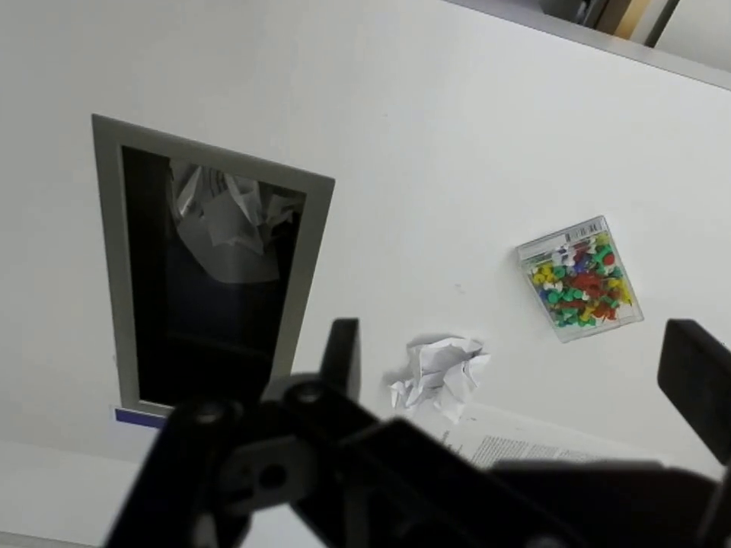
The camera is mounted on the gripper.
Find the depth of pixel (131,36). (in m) Looks like 0.345 meters.
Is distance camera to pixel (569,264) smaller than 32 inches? Yes.
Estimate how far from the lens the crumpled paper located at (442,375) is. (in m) Somewhere near 0.514 meters.
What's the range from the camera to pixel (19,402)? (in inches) The depth is 24.5 inches.
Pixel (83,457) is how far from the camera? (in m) 0.691 meters, roughly.
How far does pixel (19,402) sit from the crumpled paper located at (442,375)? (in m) They're about 0.455 meters apart.
